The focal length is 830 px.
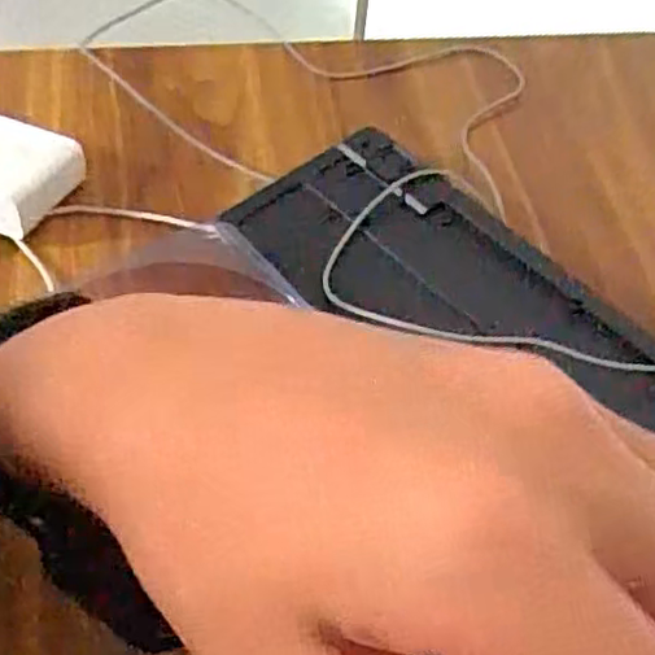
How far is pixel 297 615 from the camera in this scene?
5.06 inches

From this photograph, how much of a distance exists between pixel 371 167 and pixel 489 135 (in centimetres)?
12.3

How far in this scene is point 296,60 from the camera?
0.61m

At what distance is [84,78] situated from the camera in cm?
57.0

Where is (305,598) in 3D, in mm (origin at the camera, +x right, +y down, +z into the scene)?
(-3, 42, 127)

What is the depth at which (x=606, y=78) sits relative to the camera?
0.62 metres

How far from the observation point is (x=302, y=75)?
62.0 centimetres

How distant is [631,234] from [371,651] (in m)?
0.48

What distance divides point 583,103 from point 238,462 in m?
0.55

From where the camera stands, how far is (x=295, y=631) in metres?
0.13

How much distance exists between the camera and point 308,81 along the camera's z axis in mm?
627

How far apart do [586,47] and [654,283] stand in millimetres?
212

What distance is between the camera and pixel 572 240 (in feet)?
1.83

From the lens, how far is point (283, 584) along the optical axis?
13.0cm

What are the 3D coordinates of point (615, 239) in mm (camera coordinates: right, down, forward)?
(189, -57, 548)

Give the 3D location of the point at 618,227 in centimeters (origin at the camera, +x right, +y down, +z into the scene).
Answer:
(19.1, -6.5, 54.8)
